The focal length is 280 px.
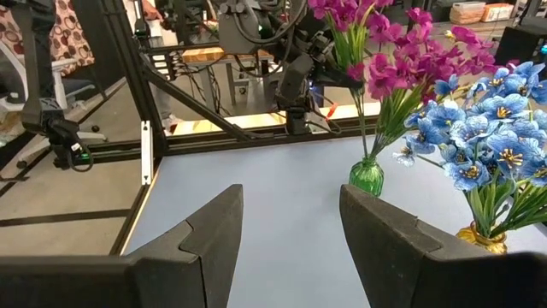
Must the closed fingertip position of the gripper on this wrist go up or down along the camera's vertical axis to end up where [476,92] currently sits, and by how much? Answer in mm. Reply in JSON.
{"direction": "up", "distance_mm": 73}

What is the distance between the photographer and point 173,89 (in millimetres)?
643

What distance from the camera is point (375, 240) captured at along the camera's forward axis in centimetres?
8.0

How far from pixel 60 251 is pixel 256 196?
161.6 centimetres

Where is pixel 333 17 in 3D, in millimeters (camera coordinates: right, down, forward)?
(82, -177, 367)

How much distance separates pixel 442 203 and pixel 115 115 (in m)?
3.273

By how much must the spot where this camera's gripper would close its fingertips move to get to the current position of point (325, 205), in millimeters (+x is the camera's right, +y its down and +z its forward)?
(91, 88, 426)

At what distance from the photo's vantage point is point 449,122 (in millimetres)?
236

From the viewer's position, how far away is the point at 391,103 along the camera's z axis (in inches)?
16.04

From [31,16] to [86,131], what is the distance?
243.7 cm

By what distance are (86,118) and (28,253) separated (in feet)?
6.064

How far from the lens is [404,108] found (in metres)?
0.394

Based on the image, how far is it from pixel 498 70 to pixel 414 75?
8.3 cm

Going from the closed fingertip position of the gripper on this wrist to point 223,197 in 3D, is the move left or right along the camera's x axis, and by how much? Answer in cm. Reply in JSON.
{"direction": "left", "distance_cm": 2.6}

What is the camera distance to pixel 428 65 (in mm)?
330

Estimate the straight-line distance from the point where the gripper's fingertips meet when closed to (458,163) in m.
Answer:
0.168

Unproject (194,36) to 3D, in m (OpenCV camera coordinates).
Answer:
(-0.536, -0.783, 1.892)

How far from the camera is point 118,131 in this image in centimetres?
270.0

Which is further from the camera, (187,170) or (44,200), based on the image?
(44,200)

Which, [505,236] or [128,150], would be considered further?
[128,150]

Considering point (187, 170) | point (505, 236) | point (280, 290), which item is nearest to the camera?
point (505, 236)

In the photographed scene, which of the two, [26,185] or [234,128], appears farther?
[26,185]

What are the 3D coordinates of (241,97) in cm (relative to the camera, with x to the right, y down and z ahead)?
(-32.1, -54.2, 286.0)

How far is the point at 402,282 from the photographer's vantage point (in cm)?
6.8

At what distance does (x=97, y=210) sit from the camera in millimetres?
1826

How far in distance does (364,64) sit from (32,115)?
2.425 ft

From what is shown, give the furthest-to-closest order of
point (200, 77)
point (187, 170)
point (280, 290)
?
point (200, 77) → point (187, 170) → point (280, 290)
